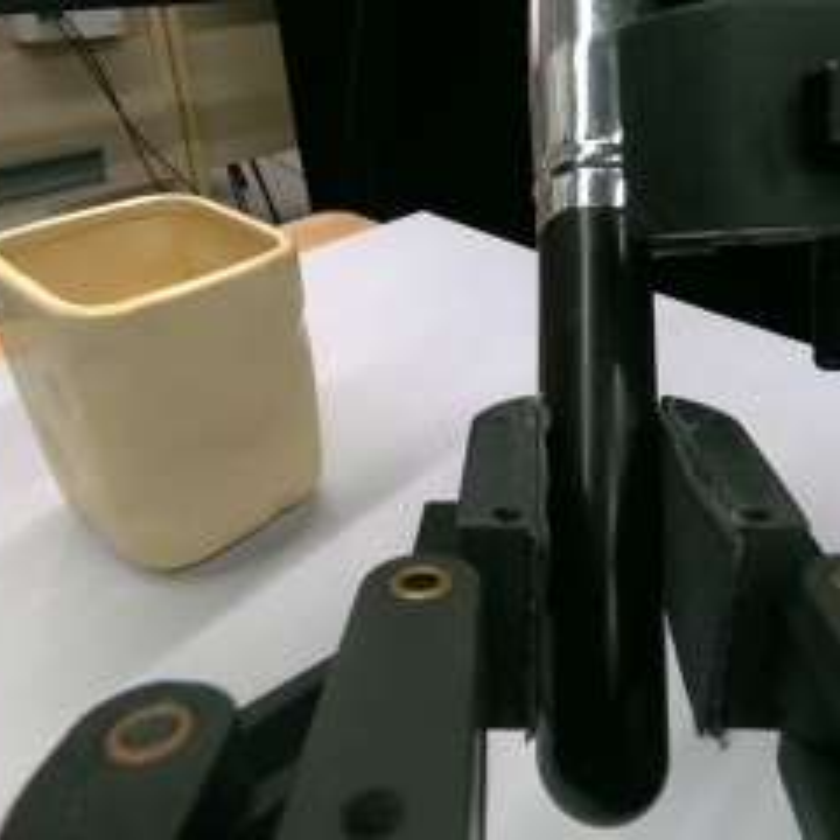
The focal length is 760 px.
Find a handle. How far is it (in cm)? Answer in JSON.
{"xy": [603, 526], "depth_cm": 8.8}
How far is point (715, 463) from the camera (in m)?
0.08
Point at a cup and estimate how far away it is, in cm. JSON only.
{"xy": [155, 393], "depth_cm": 23.3}
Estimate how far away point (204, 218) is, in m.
0.29
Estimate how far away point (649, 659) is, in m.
0.09
